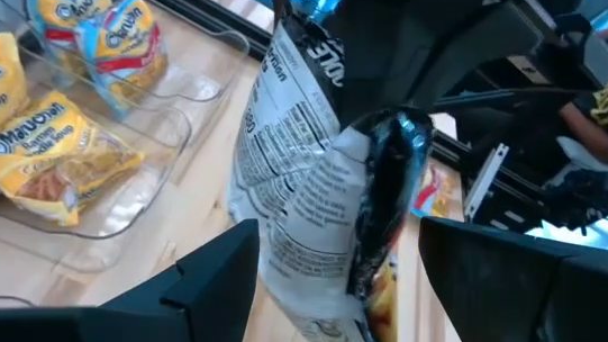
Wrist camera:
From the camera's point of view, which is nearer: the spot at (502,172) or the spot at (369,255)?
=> spot at (369,255)
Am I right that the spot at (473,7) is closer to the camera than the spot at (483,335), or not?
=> nope
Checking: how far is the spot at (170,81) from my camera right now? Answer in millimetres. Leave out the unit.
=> 570
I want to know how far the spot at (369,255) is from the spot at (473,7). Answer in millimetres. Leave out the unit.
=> 94
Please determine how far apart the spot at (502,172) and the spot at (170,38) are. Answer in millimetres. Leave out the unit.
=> 768
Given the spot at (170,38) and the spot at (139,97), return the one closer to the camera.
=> spot at (139,97)
